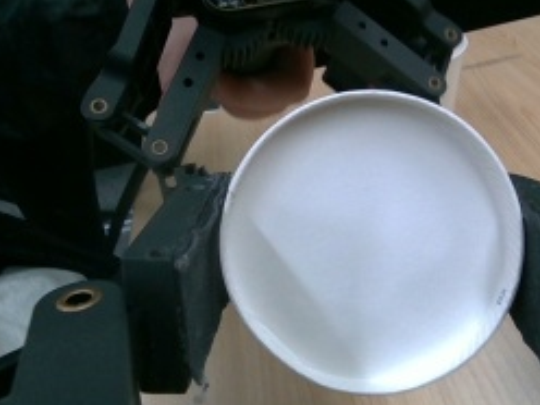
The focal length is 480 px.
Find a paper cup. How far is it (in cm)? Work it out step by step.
Position in the image: (371, 236)
Opposite edges: (266, 135), (478, 347)
Span in the image = √((478 - 266)² + (347 - 135)²) = 300 px
True span ≈ 5.6 cm
Distance from the camera = focal length · true span / span in the image = 480 · 5.6 / 300 = 9.0 cm
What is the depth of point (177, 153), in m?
0.146
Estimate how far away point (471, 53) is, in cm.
50.8
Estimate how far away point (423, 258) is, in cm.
9.1
